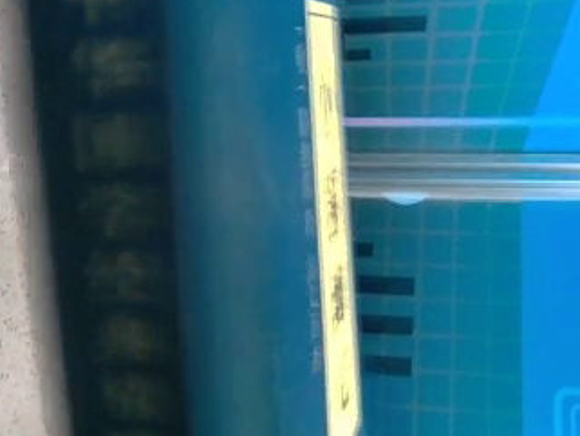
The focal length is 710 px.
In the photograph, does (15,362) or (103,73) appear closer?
(103,73)

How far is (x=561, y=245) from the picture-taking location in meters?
0.750

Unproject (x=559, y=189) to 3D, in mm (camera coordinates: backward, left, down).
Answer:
(-760, -279, -29)

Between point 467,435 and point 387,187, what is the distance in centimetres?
27.1

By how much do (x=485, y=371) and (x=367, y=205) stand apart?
21.6cm

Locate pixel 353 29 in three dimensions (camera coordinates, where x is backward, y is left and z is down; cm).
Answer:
(-60.1, -5.1, -15.5)

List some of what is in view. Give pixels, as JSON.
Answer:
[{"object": "yellow label", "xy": [329, 234]}]

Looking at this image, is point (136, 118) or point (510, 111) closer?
point (136, 118)

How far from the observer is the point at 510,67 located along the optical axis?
635 millimetres

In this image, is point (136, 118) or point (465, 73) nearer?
point (136, 118)

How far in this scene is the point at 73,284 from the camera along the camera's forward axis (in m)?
0.059

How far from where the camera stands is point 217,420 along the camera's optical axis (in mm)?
64

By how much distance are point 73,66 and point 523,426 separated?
70.7 cm

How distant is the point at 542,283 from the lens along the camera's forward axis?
0.737 meters

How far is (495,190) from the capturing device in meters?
0.770

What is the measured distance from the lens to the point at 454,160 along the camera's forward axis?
2.534 ft

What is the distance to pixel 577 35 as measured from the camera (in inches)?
23.24

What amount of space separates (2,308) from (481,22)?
43.1 centimetres
